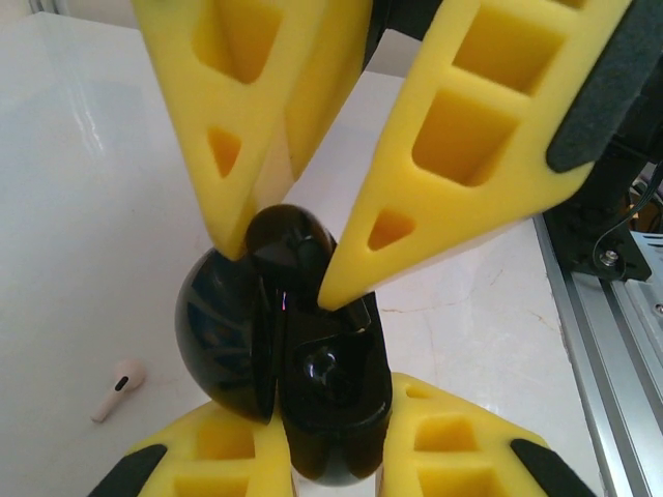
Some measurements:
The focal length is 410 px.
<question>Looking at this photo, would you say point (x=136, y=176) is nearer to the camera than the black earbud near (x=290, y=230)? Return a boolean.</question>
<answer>false</answer>
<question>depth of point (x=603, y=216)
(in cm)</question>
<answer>Looks like 36.1 centimeters.</answer>
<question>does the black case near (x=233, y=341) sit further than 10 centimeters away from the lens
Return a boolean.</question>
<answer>false</answer>
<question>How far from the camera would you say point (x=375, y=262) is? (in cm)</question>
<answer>It's roughly 5.4 centimeters from the lens.</answer>
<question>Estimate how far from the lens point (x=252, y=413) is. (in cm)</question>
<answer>Point (x=252, y=413) sits about 6.6 centimeters away.</answer>
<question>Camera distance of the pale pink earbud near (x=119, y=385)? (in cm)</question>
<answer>It's roughly 20.2 centimeters from the lens.</answer>
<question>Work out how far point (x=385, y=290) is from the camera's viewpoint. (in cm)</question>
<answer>I'd estimate 28.8 centimeters.</answer>
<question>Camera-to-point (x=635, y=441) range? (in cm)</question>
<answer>The depth is 22.9 centimeters.</answer>
